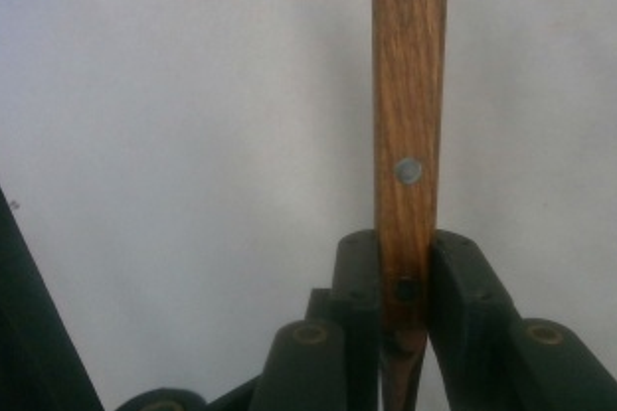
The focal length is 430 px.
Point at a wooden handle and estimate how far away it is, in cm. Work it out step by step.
Position in the image: (408, 20)
Endpoints: (376, 164), (436, 164)
Size in the image = 436 - 376 = 60 px
Physical size ~ 1.1 cm
Depth = focal length * physical size / size in the image = 430 * 1.1 / 60 = 7.9 cm
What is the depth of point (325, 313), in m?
0.073
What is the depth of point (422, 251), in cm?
8.4
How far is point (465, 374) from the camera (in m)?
0.069
